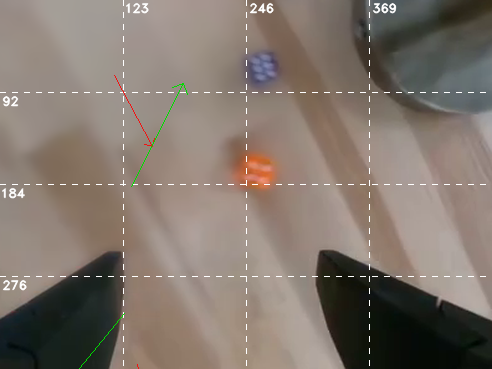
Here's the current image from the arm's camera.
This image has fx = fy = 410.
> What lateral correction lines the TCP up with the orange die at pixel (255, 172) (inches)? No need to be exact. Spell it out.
One inch to the right
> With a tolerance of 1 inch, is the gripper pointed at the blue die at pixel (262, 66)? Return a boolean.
False
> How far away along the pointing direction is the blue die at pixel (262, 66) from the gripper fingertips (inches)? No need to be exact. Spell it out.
Four inches
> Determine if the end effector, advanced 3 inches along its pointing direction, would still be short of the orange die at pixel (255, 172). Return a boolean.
True
